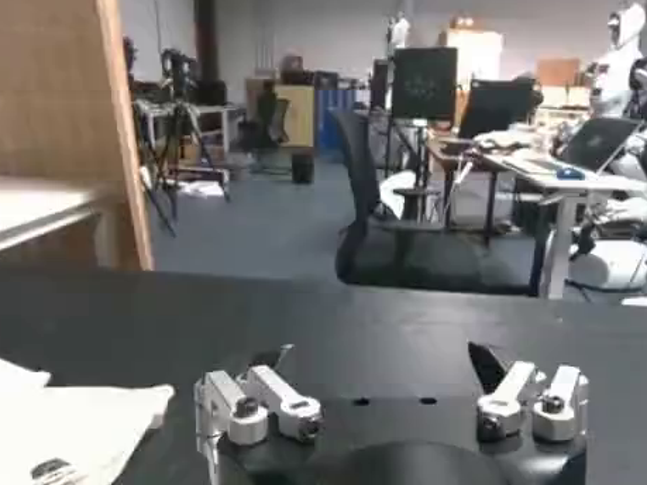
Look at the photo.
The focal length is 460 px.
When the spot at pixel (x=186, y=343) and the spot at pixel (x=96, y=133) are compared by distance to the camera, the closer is the spot at pixel (x=186, y=343).
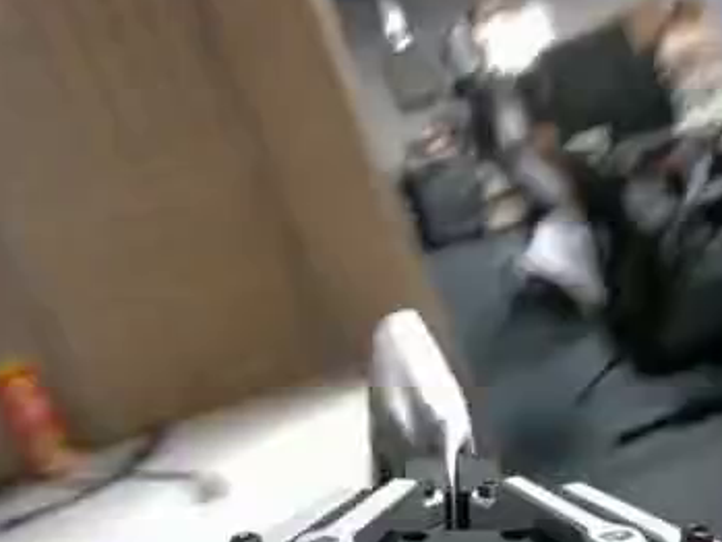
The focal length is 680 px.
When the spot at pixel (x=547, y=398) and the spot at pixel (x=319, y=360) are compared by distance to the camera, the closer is the spot at pixel (x=319, y=360).
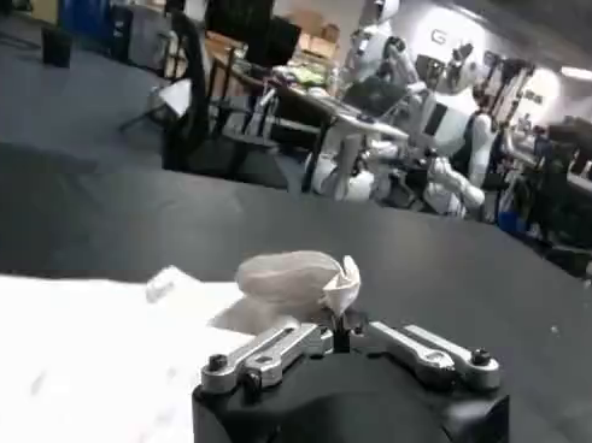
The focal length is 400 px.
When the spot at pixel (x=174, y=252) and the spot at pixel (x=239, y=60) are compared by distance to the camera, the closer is the spot at pixel (x=174, y=252).
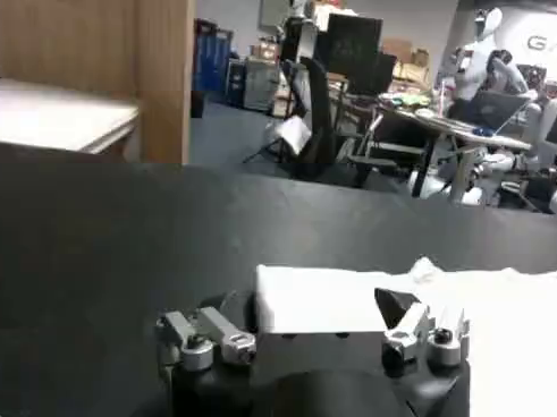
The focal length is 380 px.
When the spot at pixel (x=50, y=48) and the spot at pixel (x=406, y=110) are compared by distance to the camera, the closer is the spot at pixel (x=50, y=48).
